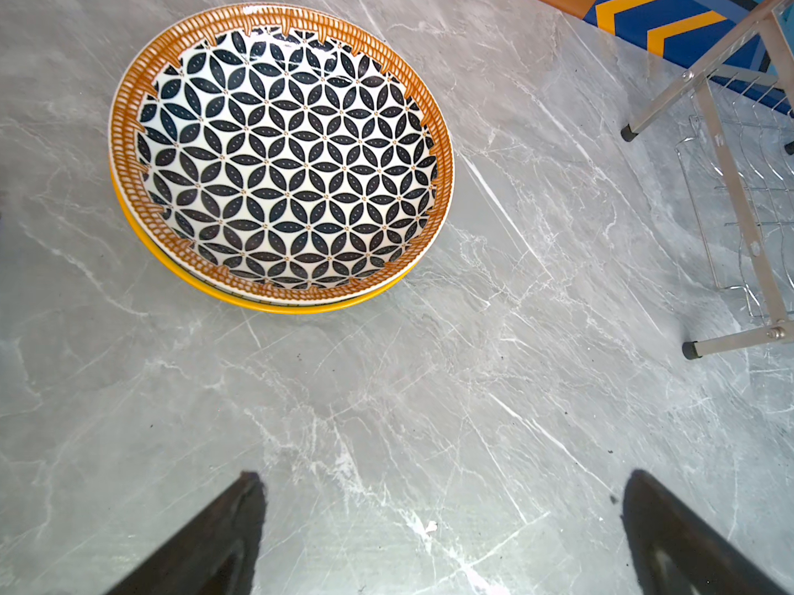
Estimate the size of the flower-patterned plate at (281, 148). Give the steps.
Physical size ≈ 20.6 cm
Edges: (281, 5), (281, 311)
Apparent size = 311 - 5 = 306 px
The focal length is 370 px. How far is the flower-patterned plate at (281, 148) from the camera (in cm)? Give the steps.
Depth = focal length × physical size / apparent size = 370 × 20.6 / 306 = 24.9 cm
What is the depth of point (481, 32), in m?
0.387
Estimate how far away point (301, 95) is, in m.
0.283
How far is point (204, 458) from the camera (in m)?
0.215
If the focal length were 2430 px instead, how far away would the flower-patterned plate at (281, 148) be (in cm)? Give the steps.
Depth = focal length × physical size / apparent size = 2430 × 20.6 / 306 = 163.6 cm
